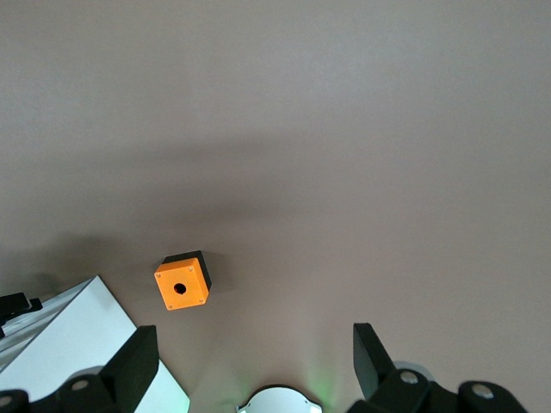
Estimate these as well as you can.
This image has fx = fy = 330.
Is the point at (199, 58) farther from the camera than the point at (118, 309)? Yes or no? Answer: No
The point at (35, 231) vs the point at (56, 370): is the first one nearer the camera? Yes or no? Answer: No
In this picture, how far from the camera is the point at (355, 15)? Answer: 50.0cm
Looking at this photo, what's the depth of the point at (268, 366)? Answer: 71.1cm
Depth estimate for the point at (185, 45), please. Answer: 51.5cm
distance the point at (268, 366) and the point at (355, 15) Answer: 68.2cm
